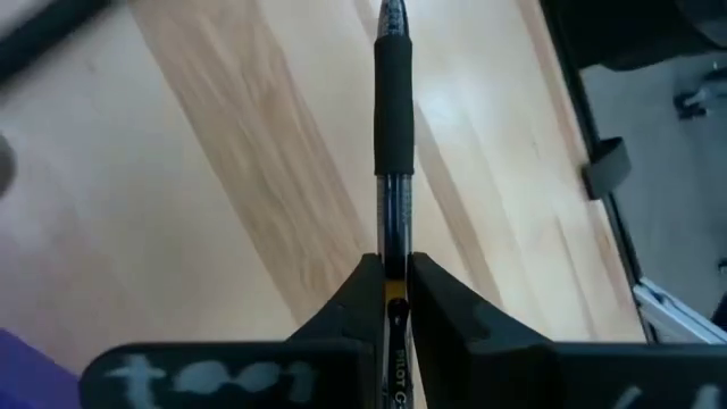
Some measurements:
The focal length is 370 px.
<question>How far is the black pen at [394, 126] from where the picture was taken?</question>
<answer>approximately 3.9 in</answer>
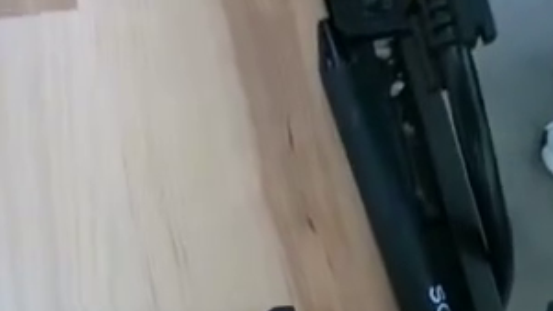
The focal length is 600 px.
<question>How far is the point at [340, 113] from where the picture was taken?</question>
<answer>approximately 5.2 in</answer>
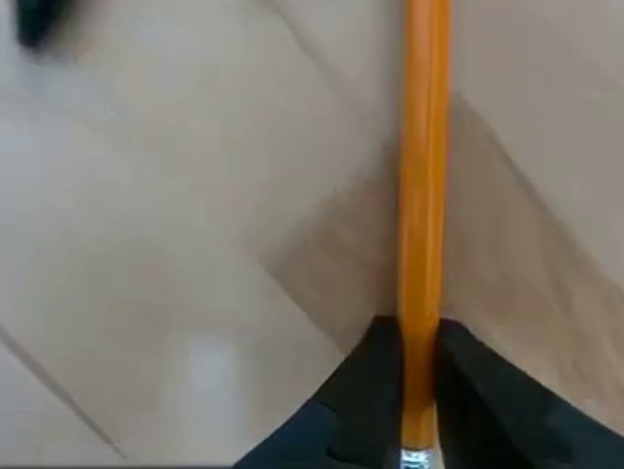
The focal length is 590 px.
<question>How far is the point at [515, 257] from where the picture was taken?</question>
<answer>approximately 3.1 in</answer>
